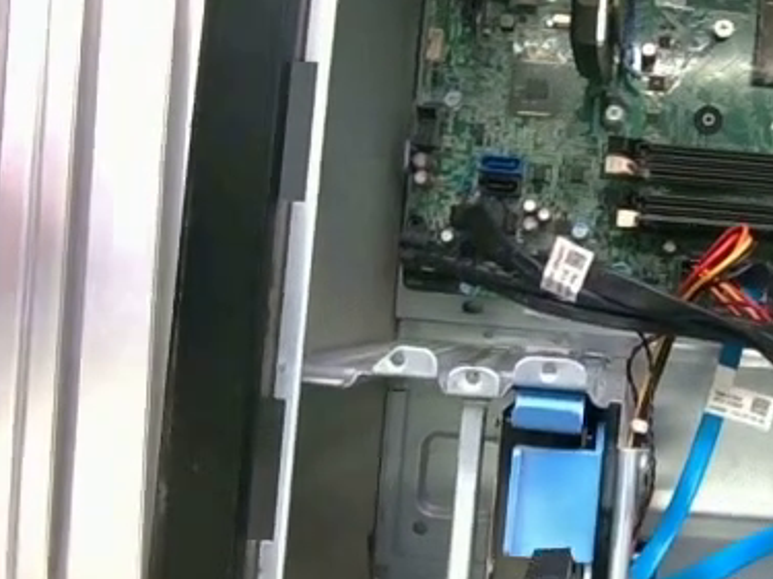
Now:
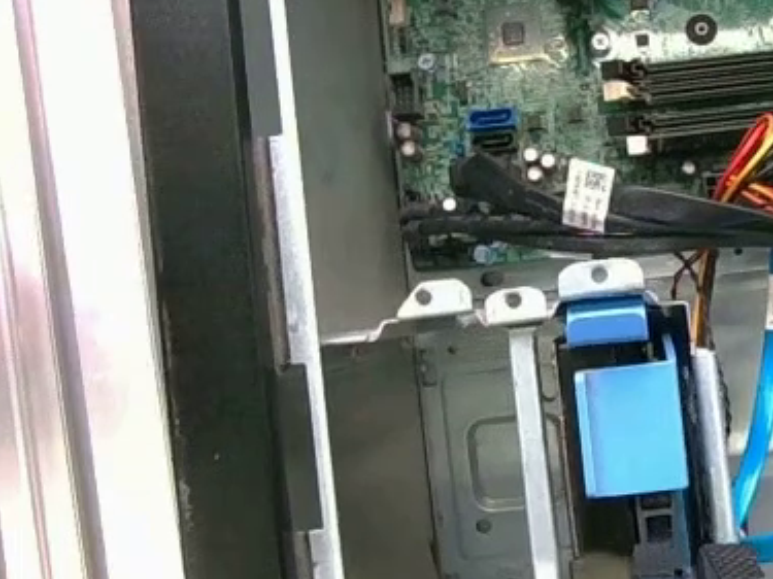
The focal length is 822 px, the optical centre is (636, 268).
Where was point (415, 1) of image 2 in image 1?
[454, 40]
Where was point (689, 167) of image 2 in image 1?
[670, 247]
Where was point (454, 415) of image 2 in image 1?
[414, 423]
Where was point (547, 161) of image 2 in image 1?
[543, 214]
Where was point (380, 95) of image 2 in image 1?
[404, 122]
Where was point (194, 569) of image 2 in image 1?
[159, 556]
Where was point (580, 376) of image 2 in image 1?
[518, 450]
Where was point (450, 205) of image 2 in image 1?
[447, 236]
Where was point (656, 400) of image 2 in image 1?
[579, 483]
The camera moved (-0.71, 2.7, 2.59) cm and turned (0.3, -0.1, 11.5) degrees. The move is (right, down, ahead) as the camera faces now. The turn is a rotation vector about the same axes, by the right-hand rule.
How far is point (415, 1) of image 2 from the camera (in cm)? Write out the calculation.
Match in image 1: (454, 40)
Lens distortion: small
With the camera's turn undone = (454, 40) rotated by (-0.3, 0.1, -11.5) degrees = (414, 85)
Disparity in y = 85 - 1 = 84 px
Pixels from centre = 85 - 268 = -183 px
Depth = (focal length * move down - pixels from centre * move ahead) / disparity = (822 * 2.7 - (-183) * 2.59) / 84 = (2219.4 - (-473.97)) / 84 = 2693.37 / 84 = 32.1 cm
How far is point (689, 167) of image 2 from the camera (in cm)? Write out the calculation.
Match in image 1: (670, 247)
Lens distortion: small
With the camera's turn undone = (670, 247) rotated by (-0.3, 0.1, -11.5) degrees = (667, 245)
Disparity in y = 245 - 167 = 78 px
Pixels from centre = 245 - 268 = -23 px
Depth = (focal length * move down - pixels from centre * move ahead) / disparity = (822 * 2.7 - (-23) * 2.59) / 78 = (2219.4 - (-59.57)) / 78 = 2278.97 / 78 = 29.2 cm
